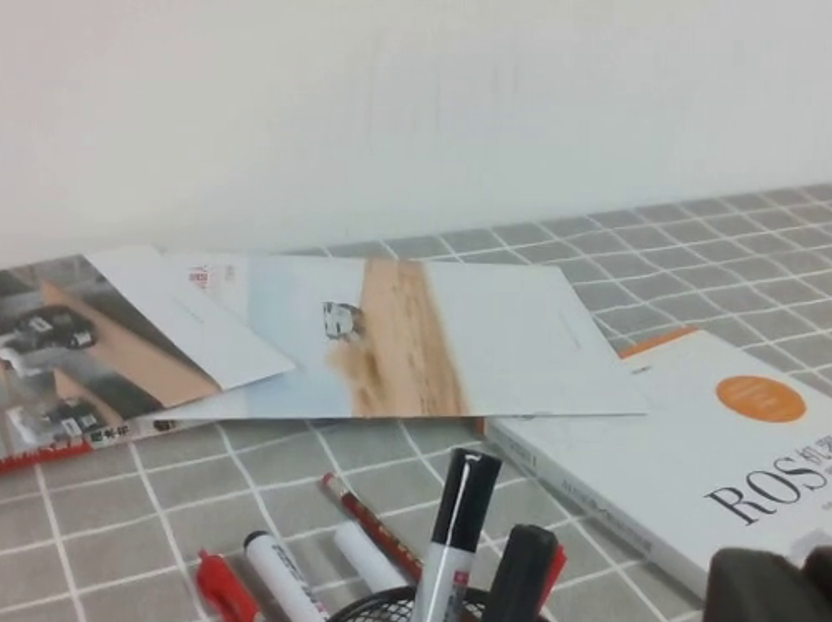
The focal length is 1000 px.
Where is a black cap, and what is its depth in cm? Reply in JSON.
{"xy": [474, 471], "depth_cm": 31.4}
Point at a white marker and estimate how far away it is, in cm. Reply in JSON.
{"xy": [356, 546], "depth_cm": 47.4}
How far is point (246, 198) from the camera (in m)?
0.73
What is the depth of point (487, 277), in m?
0.73
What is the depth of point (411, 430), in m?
0.58
